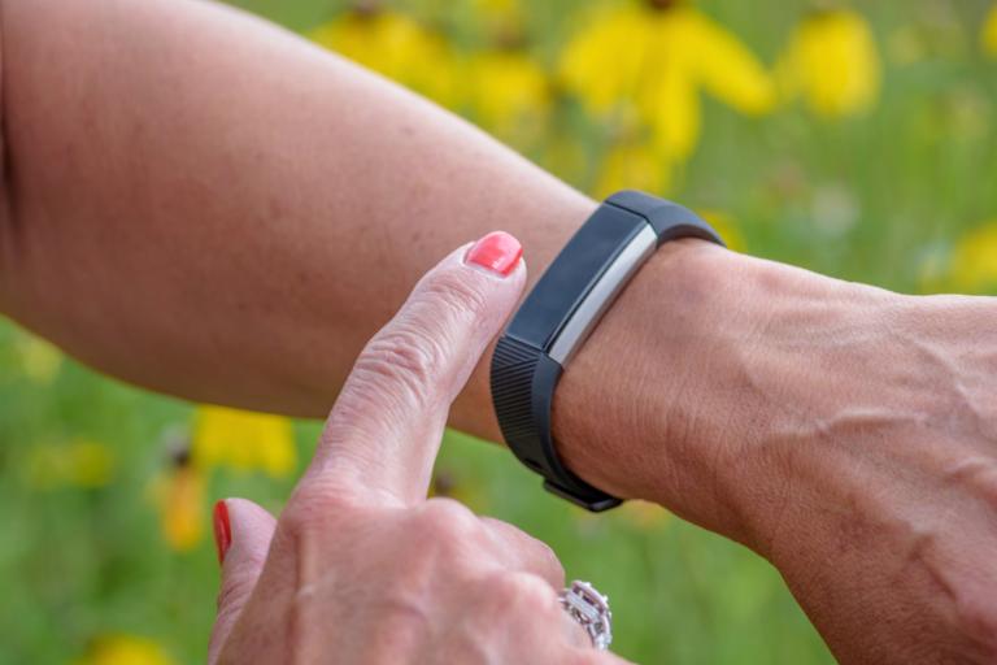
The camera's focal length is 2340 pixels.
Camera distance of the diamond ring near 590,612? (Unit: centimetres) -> 44.9 centimetres.
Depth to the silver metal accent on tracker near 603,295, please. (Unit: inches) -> 21.1 inches.
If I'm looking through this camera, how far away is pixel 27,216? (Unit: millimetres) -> 585 millimetres.
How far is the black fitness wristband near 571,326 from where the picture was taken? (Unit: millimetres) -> 531 millimetres.
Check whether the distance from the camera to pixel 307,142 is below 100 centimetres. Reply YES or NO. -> YES.
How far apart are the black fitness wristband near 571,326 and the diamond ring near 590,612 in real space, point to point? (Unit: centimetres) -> 9.9 centimetres.
